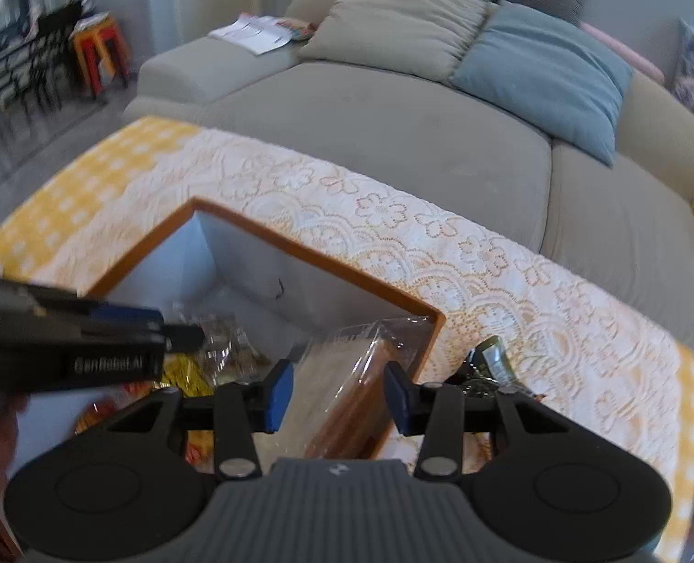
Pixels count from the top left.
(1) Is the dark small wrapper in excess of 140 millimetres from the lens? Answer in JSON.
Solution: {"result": true}
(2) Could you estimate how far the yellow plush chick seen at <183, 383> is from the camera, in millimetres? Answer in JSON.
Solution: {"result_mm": null}
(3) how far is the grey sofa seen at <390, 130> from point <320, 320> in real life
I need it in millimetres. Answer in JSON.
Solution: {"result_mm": 431}
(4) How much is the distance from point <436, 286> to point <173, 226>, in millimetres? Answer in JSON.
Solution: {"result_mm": 265}
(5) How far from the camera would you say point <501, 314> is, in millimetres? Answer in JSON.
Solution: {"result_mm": 345}
